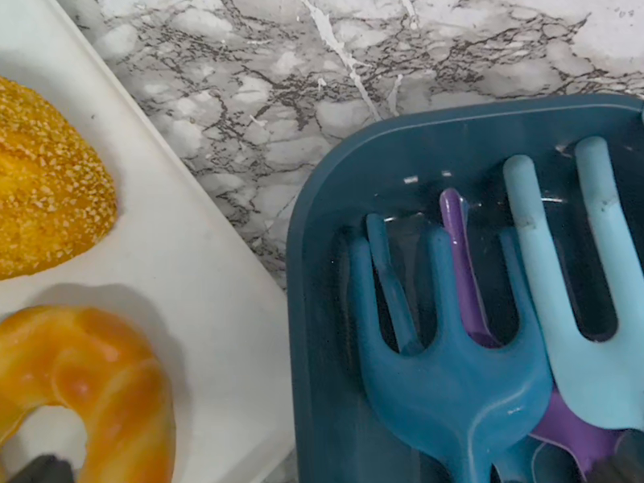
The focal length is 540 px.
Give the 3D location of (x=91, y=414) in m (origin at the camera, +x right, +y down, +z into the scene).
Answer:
(-0.087, 0.060, 0.212)

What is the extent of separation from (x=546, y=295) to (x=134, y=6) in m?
0.25

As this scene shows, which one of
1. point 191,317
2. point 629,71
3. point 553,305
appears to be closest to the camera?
point 553,305

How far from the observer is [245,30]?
0.28 m

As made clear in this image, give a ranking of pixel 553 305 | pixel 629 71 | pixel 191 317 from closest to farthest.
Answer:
pixel 553 305
pixel 191 317
pixel 629 71

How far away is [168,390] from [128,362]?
0.064ft

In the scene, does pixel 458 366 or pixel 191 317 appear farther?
pixel 191 317

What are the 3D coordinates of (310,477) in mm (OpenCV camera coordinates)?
(-3, 63, 166)

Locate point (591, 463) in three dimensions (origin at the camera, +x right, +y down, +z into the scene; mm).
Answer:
(95, 72, 202)

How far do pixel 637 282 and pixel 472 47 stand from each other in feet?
0.46

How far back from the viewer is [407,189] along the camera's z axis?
0.729ft

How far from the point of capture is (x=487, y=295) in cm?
22.2

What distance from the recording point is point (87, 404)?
0.21 m

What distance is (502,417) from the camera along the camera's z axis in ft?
0.65

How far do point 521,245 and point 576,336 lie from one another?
35 millimetres

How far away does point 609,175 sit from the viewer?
197 mm

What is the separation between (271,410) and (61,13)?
21.7cm

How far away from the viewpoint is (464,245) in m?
0.22

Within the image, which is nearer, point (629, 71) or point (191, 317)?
point (191, 317)

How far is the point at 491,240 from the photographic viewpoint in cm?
22.7

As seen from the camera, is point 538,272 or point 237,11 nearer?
point 538,272

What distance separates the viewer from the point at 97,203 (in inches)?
9.37

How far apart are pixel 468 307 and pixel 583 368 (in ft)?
0.14
